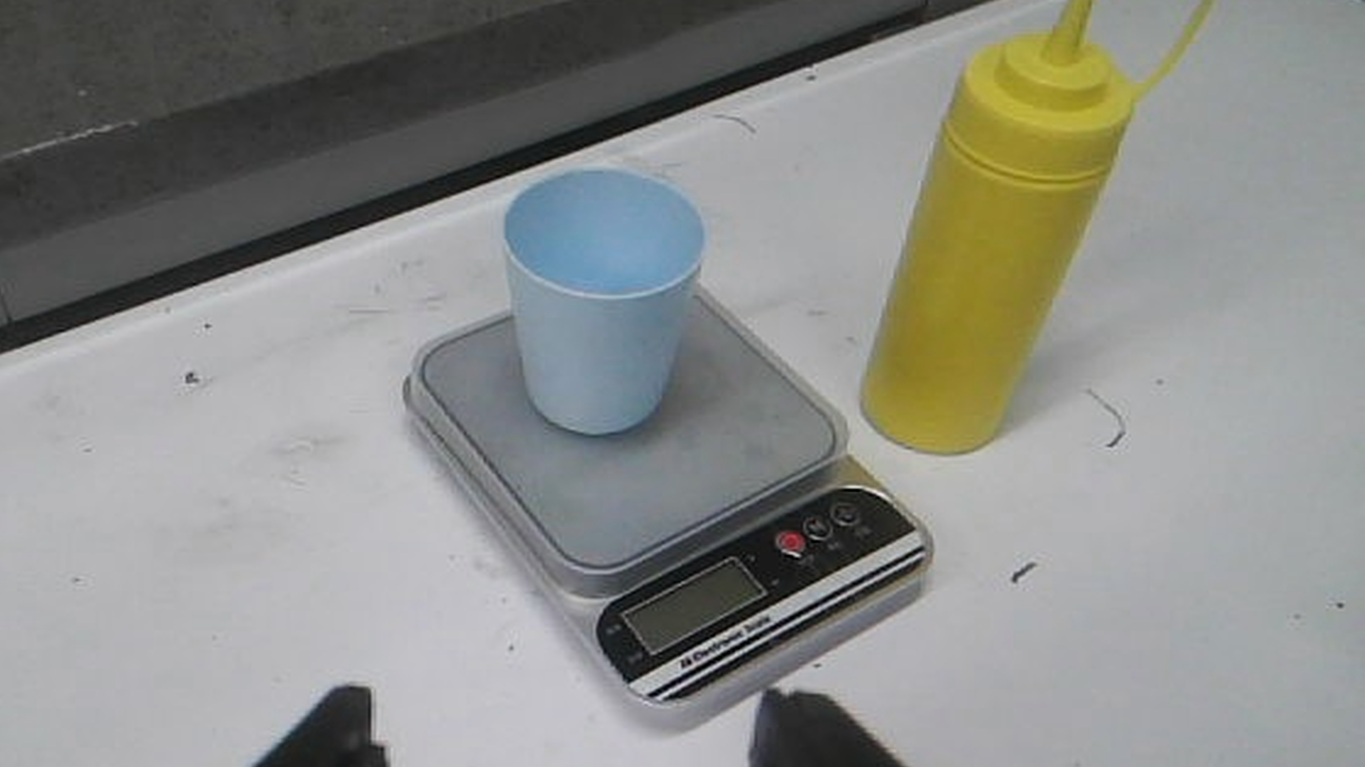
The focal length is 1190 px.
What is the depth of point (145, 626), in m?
0.459
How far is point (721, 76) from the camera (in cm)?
71.6
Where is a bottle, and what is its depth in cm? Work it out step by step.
Position in the image: (1041, 106)
Edge pixels: (937, 141), (1088, 217)
Apparent size = √((1088 − 937)² + (217 − 141)²) = 169 px
Real size ≈ 6.1 cm
Depth = focal length × real size ÷ apparent size = 1190 × 6.1 ÷ 169 = 43.0 cm
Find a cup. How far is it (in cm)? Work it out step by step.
Position in the image: (601, 240)
Edge pixels: (556, 424), (619, 172)
Apparent size = √((619 − 556)² + (424 − 172)²) = 260 px
Real size ≈ 9.9 cm
Depth = focal length × real size ÷ apparent size = 1190 × 9.9 ÷ 260 = 45.3 cm
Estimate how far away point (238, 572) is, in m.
0.477
